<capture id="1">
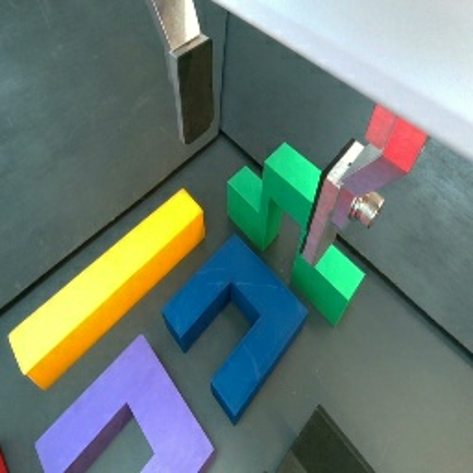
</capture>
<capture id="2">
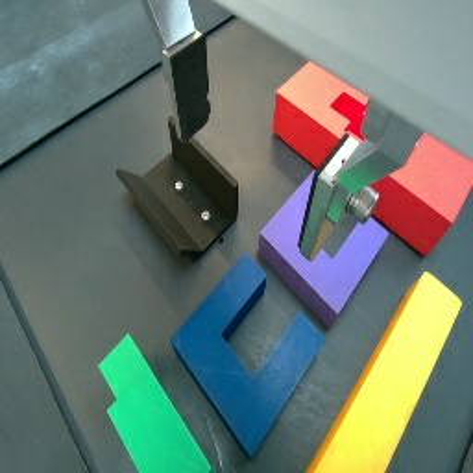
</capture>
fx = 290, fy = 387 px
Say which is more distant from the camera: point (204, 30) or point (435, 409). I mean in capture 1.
point (204, 30)
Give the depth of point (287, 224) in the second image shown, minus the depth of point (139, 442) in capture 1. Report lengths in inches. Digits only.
2.5
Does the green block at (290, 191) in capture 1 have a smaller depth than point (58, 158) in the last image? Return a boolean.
true
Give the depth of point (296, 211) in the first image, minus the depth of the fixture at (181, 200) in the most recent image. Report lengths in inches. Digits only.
-3.7
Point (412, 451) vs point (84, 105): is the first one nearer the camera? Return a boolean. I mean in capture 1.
true
